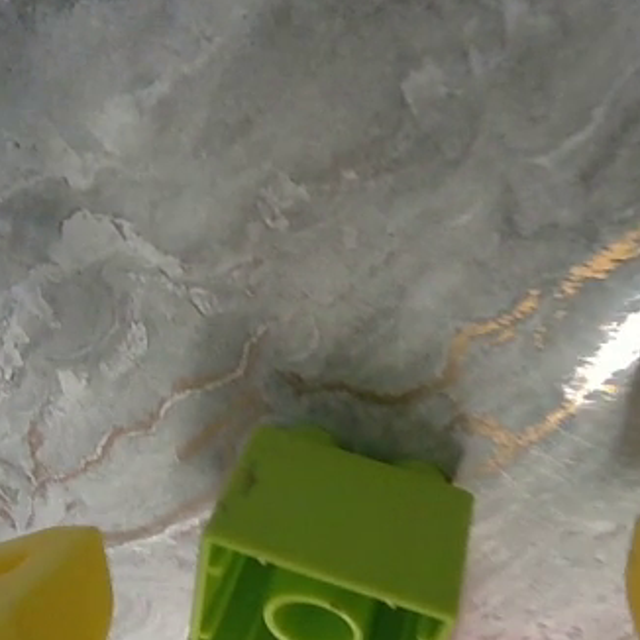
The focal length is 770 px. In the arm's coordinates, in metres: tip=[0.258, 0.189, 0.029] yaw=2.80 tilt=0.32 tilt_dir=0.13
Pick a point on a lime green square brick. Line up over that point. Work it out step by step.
Lime green square brick: at (328, 584)
Where the gripper would land: (368, 558)
Offset right in the image ≈ -0.005 m
Offset up in the image ≈ -0.005 m
Image right, in the arm's axes = (cos(yaw), sin(yaw)) = (cos(2.80), sin(2.80)) = (-0.942, 0.335)
Image up, in the arm's axes = (-sin(yaw), cos(yaw)) = (-0.335, -0.942)
Move = offset right × image right + offset up × image up = -0.005 × (-0.942, 0.335) + (-0.005) × (-0.335, -0.942) = (0.006, 0.003) m
New position = tip + move = (0.258, 0.189) + (0.006, 0.003) = (0.264, 0.192) m
Distance to move = √(0.006² + 0.003²) = 0.007 m
Already lined up (within 0.02 m)? 0.007 < 0.02, so yes
